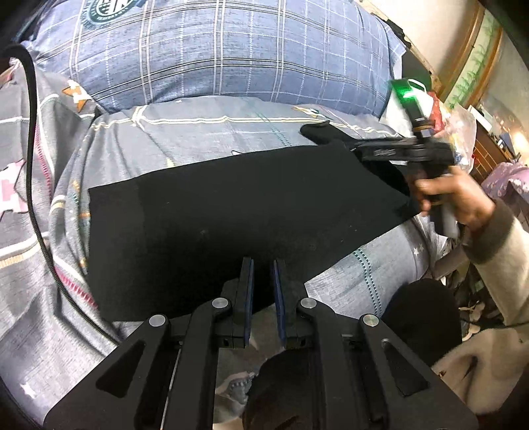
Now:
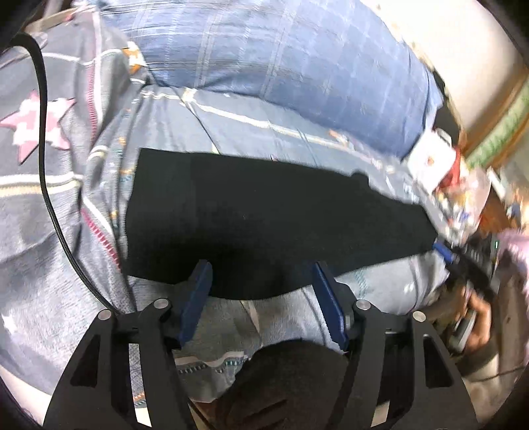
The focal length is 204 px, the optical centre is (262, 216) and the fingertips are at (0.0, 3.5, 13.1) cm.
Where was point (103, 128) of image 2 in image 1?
[59, 177]
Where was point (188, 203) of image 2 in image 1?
[140, 231]
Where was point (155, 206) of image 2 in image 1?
[114, 245]
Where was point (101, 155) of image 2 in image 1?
[60, 206]
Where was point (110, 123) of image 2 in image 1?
[64, 169]
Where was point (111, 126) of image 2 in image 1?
[66, 172]
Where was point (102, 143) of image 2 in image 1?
[60, 193]
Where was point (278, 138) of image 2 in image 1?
[238, 130]
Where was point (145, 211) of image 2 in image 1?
[106, 253]
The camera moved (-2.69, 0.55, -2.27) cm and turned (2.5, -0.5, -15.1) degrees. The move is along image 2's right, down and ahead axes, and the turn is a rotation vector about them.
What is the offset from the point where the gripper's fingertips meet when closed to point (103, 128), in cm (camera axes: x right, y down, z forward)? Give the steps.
In image 1: (59, 177)
Lens distortion: too large to triangulate
Depth by eye ≈ 16.9 cm
Right of the camera ≈ -18.7 cm
Down from the camera ≈ -10.3 cm
From the fingertips = (right, down, depth) - fingertips = (-18.7, -10.3, 16.9) - (0.0, 3.5, 13.1) = (-18.7, -13.8, 3.8) cm
If I closed now, would that point be between the fingertips? no
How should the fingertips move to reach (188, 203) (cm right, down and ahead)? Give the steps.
In image 1: (140, 231)
Lens distortion: too large to triangulate
Depth by eye ≈ 16.1 cm
Right of the camera ≈ -6.1 cm
Down from the camera ≈ -1.1 cm
From the fingertips = (right, down, depth) - fingertips = (-6.1, -1.1, 16.1) - (0.0, 3.5, 13.1) = (-6.1, -4.6, 3.0) cm
If I closed now, would that point be between the fingertips? no
